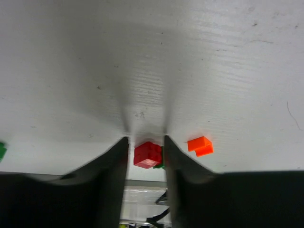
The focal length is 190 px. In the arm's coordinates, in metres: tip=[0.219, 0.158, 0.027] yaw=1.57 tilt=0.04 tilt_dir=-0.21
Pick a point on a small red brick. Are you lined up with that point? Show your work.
Small red brick: at (147, 155)
Where the gripper would land: (146, 133)
Error right in the picture ~ 0.000 m
Error up in the picture ~ -0.008 m
Picture right, in the arm's axes = (cos(yaw), sin(yaw)) = (cos(1.57), sin(1.57)) = (0.001, 1.000)
Picture up, in the arm's axes = (-sin(yaw), cos(yaw)) = (-1.000, 0.001)
Move = error right * picture right + error up * picture up = 0.000 * (0.001, 1.000) + (-0.008) * (-1.000, 0.001) = (0.008, 0.000) m
Target = tip + move = (0.219, 0.158) + (0.008, 0.000) = (0.227, 0.158) m
Length of the move = sqrt(0.008**2 + 0.000**2) = 0.008 m
Lined up (within 0.02 m)? 0.008 < 0.02, so yes
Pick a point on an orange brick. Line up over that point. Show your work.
Orange brick: at (200, 145)
Where the gripper would land: (146, 133)
Error right in the picture ~ 0.045 m
Error up in the picture ~ -0.010 m
Picture right, in the arm's axes = (cos(yaw), sin(yaw)) = (cos(1.57), sin(1.57)) = (0.001, 1.000)
Picture up, in the arm's axes = (-sin(yaw), cos(yaw)) = (-1.000, 0.001)
Move = error right * picture right + error up * picture up = 0.045 * (0.001, 1.000) + (-0.010) * (-1.000, 0.001) = (0.010, 0.045) m
Target = tip + move = (0.219, 0.158) + (0.010, 0.045) = (0.229, 0.203) m
Length of the move = sqrt(0.010**2 + 0.045**2) = 0.046 m
Lined up to begin with (within 0.02 m)? 0.046 >= 0.02, so no
